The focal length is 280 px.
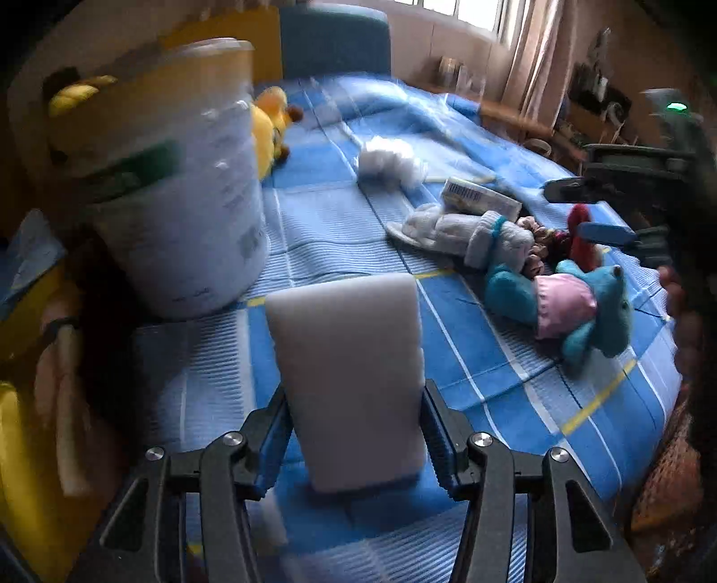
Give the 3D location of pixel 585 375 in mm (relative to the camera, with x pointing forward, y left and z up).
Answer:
(162, -187, -51)

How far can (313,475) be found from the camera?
0.106 m

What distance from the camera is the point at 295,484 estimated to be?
0.383ft

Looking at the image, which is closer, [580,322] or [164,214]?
[164,214]

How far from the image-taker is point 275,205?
0.252 metres

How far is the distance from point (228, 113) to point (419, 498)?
0.220m

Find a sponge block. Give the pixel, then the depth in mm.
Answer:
(354, 381), 101 mm

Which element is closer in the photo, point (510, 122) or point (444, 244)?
point (444, 244)

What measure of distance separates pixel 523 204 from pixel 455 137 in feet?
0.782

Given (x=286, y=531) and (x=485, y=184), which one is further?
(x=485, y=184)

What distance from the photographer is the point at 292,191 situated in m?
0.272

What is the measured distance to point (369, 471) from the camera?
10.9 cm

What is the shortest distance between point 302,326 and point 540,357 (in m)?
0.177

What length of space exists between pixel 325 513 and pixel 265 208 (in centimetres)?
25.5

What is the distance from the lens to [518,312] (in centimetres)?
18.3

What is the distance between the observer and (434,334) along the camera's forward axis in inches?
7.14

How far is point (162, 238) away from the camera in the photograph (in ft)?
0.387

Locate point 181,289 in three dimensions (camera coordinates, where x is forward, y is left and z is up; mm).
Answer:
(150, 111, 15)
